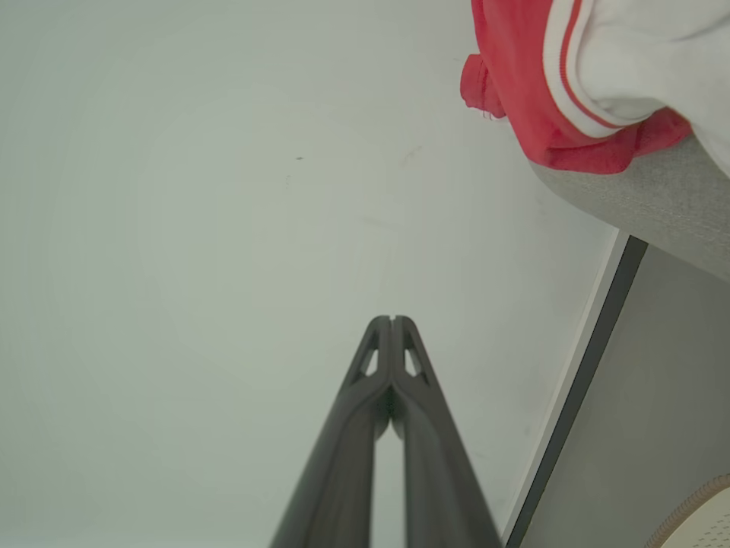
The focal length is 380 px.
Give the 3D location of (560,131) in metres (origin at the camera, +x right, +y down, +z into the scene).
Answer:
(0.093, -0.069, 0.175)

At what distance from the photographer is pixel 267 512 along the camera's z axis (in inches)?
32.59

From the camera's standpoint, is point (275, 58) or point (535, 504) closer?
point (275, 58)

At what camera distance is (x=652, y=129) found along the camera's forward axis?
0.18m

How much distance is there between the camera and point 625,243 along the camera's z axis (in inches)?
23.04

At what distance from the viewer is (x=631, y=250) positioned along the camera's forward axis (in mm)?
593

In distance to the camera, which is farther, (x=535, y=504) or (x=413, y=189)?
(x=535, y=504)

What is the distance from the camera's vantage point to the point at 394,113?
21.09 inches

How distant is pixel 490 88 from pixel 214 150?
1.456 ft

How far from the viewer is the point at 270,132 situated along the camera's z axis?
54.9 cm

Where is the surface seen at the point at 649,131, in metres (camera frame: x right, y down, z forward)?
(0.143, -0.073, 0.177)

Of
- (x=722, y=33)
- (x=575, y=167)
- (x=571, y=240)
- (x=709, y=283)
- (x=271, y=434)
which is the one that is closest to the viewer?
(x=722, y=33)

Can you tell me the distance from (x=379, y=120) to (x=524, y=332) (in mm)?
442

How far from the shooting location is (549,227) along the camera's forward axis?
58.9 cm

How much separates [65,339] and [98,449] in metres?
0.27

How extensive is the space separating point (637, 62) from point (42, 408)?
3.309ft

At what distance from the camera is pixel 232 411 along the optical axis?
726mm

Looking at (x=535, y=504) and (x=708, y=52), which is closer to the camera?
(x=708, y=52)

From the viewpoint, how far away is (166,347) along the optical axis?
677 mm

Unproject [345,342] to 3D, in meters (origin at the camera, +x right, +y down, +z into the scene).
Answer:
(-0.039, 0.124, 0.668)

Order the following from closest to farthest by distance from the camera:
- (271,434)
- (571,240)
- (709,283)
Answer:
(709,283)
(571,240)
(271,434)

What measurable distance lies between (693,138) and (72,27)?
0.68m

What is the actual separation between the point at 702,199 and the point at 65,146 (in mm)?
729
